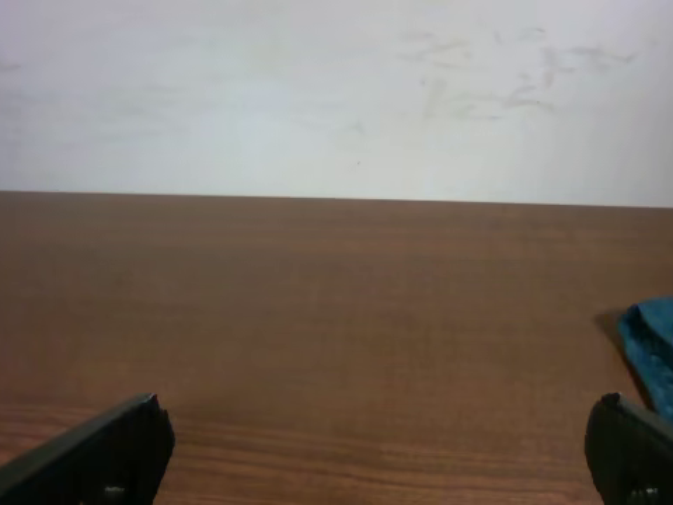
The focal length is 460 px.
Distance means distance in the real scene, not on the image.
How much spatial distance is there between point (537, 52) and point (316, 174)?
31.2cm

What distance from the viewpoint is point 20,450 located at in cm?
30.1

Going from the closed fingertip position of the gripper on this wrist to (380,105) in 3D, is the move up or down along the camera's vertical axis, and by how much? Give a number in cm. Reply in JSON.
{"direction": "up", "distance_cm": 21.8}

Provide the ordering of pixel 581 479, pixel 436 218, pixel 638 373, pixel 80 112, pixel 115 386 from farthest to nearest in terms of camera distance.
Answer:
pixel 80 112
pixel 436 218
pixel 115 386
pixel 638 373
pixel 581 479

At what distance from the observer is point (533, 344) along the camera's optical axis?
1.166ft

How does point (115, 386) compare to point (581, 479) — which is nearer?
point (581, 479)

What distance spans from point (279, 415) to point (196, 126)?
0.438 meters

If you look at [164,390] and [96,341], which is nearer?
[164,390]

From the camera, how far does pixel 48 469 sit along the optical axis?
6.7 cm

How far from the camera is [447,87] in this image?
54.1 cm

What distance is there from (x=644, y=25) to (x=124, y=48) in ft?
2.019

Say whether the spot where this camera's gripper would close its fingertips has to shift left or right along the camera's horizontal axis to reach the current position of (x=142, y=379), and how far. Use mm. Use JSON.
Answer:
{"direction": "left", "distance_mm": 151}

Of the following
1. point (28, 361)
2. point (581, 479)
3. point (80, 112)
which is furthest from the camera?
point (80, 112)

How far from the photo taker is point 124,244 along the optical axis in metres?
0.541

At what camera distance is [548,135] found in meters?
0.548

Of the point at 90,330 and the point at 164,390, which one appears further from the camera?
the point at 90,330

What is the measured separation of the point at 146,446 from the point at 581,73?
58.4 cm

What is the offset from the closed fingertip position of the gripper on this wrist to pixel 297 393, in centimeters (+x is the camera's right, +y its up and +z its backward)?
(-3.5, -6.6, -23.3)

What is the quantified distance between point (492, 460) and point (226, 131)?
1.671ft

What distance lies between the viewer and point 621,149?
0.542m

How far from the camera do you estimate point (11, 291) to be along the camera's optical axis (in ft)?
1.537

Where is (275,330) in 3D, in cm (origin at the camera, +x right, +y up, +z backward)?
(-5.0, -6.6, -39.2)

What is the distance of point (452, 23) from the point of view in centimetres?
50.7

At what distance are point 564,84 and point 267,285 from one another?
41.5 centimetres

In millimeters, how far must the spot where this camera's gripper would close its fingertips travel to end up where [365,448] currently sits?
209

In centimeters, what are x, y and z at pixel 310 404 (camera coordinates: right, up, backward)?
(-1.7, -10.5, -31.8)

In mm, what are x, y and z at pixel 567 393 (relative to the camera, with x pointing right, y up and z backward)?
(164, -100, -310)
